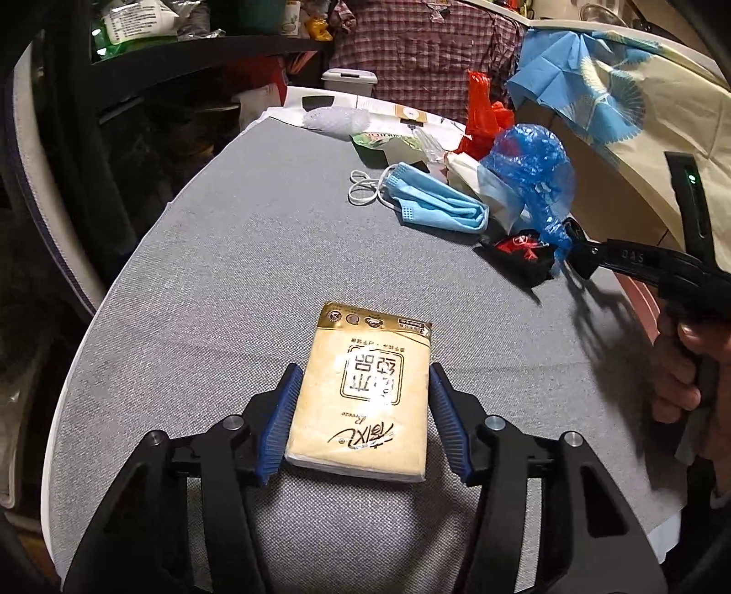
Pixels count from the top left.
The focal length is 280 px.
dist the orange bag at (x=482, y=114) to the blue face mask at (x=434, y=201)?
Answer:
My estimate is 10.7 cm.
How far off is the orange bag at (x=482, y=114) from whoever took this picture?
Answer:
Estimated at 20.7 cm.
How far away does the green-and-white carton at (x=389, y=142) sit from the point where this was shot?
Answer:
It's 27.1 cm away.
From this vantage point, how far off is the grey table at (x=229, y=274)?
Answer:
Depth: 15.8 cm.
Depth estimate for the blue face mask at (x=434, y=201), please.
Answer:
The blue face mask at (x=434, y=201) sits about 21.9 cm away.
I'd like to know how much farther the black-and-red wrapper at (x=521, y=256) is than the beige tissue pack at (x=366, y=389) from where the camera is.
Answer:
Around 9.1 cm, I think.
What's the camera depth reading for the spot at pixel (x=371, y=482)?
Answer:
Estimated at 10.1 cm.
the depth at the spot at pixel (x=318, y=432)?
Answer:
About 9.0 cm.
